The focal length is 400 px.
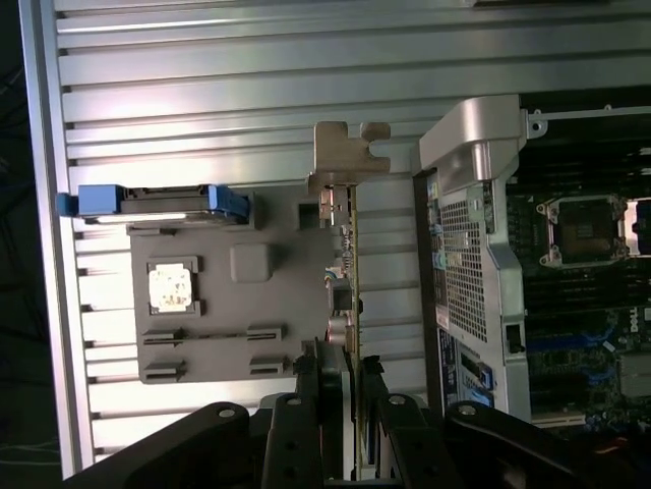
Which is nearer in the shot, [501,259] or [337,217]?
[337,217]

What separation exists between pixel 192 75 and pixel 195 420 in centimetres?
42.7

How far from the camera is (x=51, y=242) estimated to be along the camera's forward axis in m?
0.43

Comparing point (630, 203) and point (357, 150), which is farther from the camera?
point (630, 203)

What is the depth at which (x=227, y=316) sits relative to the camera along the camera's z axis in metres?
0.43

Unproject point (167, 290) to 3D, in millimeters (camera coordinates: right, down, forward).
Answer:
(-163, 43, 416)

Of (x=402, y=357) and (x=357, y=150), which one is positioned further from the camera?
(x=402, y=357)

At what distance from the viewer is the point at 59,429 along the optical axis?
446mm

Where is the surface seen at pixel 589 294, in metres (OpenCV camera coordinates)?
(0.284, 0.049, 0.424)

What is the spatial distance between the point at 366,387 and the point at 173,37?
17.78 inches

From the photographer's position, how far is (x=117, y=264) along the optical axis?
1.441 feet

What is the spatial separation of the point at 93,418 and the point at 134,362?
0.268ft

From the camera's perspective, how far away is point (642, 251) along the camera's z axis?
1.382ft

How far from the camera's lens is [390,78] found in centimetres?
43.7

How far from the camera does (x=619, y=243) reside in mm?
422

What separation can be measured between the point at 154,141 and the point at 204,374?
26.1 centimetres

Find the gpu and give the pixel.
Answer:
[353, 267]

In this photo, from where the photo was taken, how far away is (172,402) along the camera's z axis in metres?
0.44
